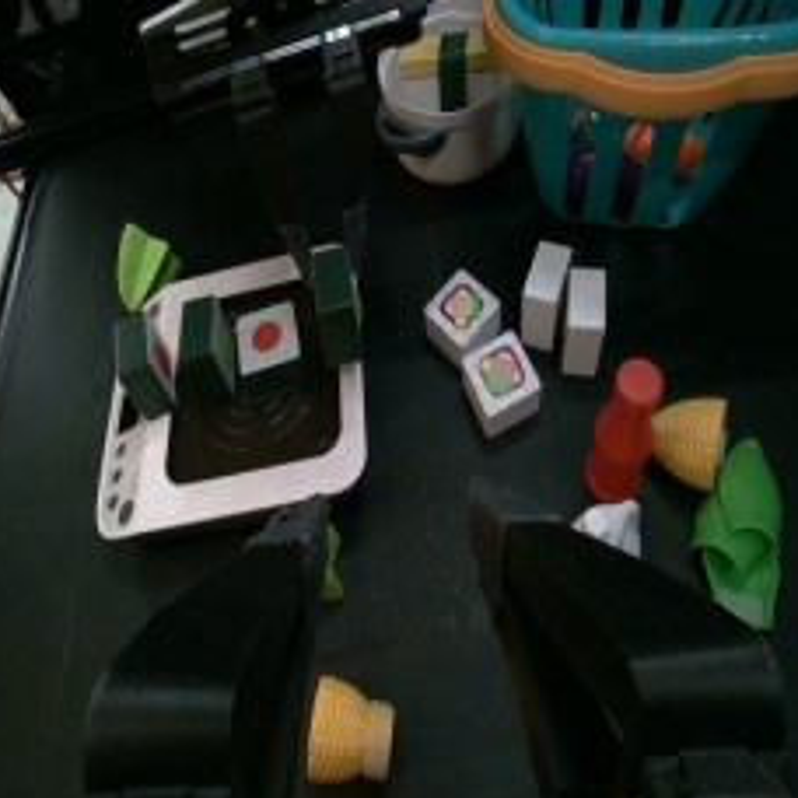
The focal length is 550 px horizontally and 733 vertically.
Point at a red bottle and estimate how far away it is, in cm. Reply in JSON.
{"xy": [621, 449], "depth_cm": 28.6}
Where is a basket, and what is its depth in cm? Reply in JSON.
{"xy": [638, 113], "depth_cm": 29.2}
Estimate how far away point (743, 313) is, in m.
0.36
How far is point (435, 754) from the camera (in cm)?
27.8
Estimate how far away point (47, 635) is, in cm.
34.9
